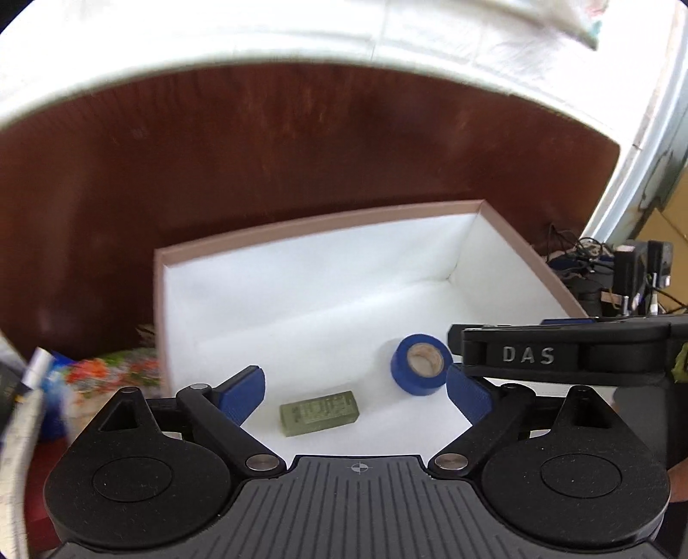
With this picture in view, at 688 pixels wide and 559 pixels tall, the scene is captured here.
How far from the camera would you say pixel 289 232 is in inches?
9.16

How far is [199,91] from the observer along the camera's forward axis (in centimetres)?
14.2

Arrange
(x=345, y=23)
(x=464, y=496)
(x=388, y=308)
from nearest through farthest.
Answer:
(x=464, y=496) → (x=345, y=23) → (x=388, y=308)

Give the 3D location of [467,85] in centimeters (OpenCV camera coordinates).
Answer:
(9.0, -16.6, 20.9)

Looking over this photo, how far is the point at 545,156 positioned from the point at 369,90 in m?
0.246

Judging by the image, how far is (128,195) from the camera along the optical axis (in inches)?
6.39

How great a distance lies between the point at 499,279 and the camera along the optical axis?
30.8cm

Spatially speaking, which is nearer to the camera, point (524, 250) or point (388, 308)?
point (524, 250)

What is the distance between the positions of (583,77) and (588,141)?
0.094m

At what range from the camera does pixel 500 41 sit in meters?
0.209

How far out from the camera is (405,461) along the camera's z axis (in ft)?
0.198

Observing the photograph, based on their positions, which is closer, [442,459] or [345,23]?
[442,459]

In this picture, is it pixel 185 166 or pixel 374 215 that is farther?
pixel 374 215

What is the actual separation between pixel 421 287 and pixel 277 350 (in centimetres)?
18.0

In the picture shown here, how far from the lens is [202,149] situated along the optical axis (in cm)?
16.9

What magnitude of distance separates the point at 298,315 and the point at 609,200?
765 millimetres

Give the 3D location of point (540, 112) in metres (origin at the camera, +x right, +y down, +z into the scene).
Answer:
(0.191, -0.187, 0.255)

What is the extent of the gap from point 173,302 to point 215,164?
0.101 m

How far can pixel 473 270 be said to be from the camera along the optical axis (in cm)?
34.3

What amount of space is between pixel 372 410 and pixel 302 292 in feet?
0.405

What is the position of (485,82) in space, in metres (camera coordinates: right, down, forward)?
(0.122, -0.198, 0.239)

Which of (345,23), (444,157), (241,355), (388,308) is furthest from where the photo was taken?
(388,308)

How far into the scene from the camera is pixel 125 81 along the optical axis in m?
0.114
